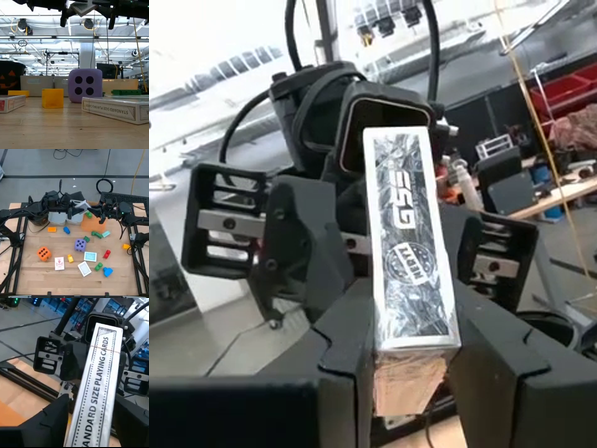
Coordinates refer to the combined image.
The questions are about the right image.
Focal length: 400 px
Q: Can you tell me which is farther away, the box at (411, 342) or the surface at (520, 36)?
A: the surface at (520, 36)
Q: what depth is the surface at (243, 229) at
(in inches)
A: 7.9 in
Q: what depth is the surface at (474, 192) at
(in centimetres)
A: 247.3 cm
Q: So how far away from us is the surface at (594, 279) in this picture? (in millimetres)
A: 2812 mm
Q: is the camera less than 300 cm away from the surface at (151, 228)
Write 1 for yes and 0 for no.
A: 0
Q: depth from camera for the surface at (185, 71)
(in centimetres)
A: 386.2 cm
